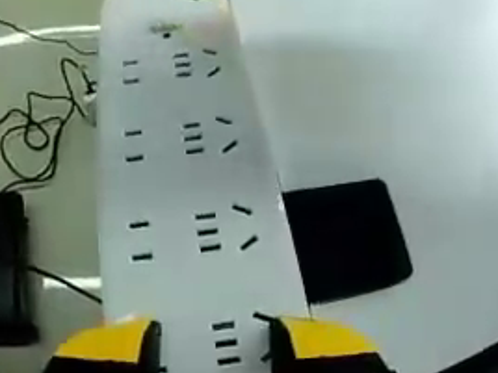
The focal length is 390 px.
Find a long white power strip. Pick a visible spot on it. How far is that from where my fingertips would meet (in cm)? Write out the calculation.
Where the fingertips would meet: at (200, 289), depth ≈ 12.4 cm
Long white power strip: at (196, 192), depth ≈ 15.0 cm
Ahead = object depth - fingertip depth = 15.0 - 12.4 = 2.6 cm
Right of the fingertips ≈ -0.2 cm
Down from the fingertips ≈ -3.0 cm
Distance = √(ahead² + right² + down²) = √(2.6² + (-0.2)² + (-3.0)²) = 4.0 cm
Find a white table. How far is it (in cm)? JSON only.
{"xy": [484, 99], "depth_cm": 21.8}
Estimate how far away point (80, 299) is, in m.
0.803
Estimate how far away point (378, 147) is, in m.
0.186
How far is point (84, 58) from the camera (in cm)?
118.1
